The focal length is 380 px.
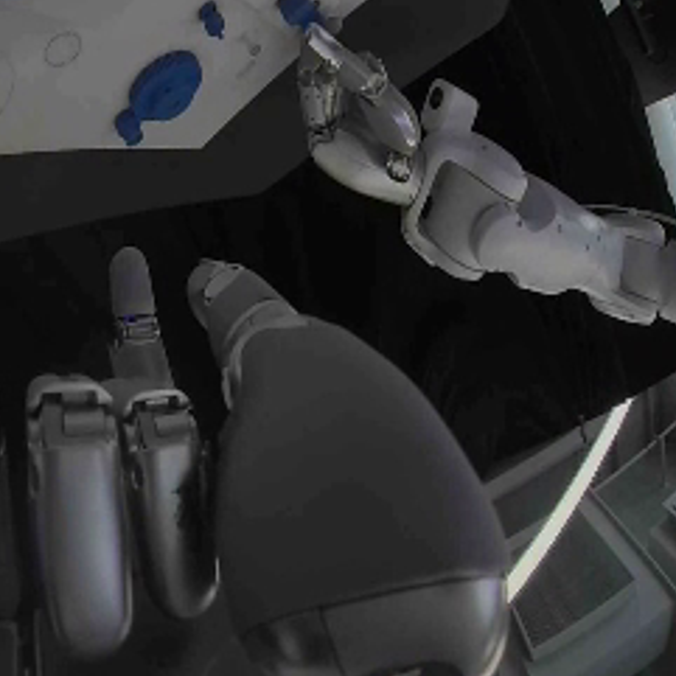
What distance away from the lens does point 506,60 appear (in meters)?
1.40

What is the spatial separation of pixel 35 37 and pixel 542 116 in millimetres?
1763

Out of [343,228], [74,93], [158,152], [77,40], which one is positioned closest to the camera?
[77,40]

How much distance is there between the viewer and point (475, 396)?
1.33 m

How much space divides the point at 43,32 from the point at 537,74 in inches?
69.68

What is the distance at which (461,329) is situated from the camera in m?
1.25

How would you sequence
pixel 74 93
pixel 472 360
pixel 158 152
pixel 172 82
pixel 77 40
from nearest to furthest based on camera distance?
pixel 77 40, pixel 74 93, pixel 172 82, pixel 158 152, pixel 472 360

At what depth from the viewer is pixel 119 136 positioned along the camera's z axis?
0.901 ft

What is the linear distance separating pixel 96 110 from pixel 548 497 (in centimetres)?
312.4

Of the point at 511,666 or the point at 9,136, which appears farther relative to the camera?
the point at 511,666

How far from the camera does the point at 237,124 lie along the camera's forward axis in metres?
0.43

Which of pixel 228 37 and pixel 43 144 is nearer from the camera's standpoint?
pixel 43 144

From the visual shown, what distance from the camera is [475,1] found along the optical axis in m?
0.48

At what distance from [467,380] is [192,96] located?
1201 mm

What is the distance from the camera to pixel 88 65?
0.18m

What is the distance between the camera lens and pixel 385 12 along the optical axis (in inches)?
14.97

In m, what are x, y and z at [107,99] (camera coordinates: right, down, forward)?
(-0.161, -0.146, 0.222)

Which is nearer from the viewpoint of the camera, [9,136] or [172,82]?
[9,136]

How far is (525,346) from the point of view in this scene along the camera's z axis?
1399mm

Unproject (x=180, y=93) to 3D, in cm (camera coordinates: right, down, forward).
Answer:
(-11.4, -15.6, 25.4)

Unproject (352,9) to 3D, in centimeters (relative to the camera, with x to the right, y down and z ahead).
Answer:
(3.0, -26.0, 33.2)

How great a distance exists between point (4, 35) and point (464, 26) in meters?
0.66

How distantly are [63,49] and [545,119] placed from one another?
175.9 centimetres
